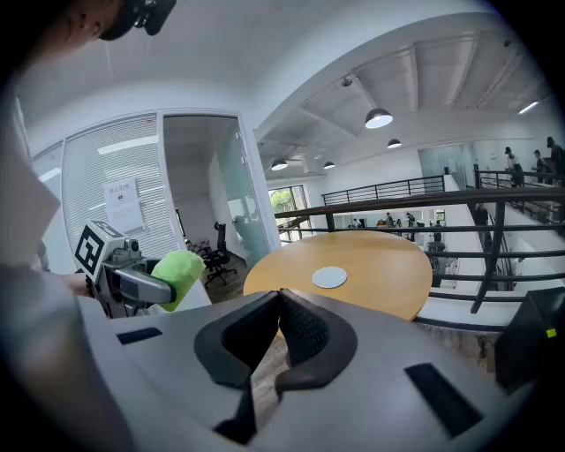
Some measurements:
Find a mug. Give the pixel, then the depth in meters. This photo doesn't show any mug.
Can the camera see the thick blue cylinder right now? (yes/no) no
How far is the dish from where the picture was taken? ~0.54 meters
